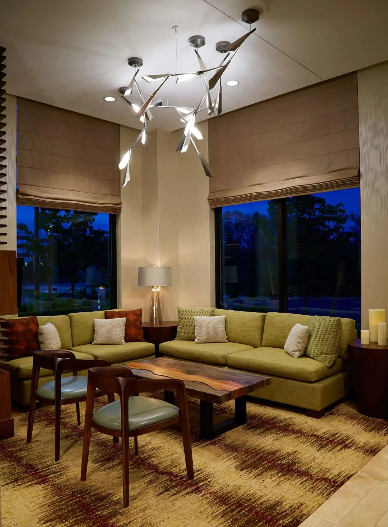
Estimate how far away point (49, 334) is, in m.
4.39
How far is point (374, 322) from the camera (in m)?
3.91
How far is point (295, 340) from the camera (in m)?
4.13
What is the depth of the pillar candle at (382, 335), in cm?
379.9
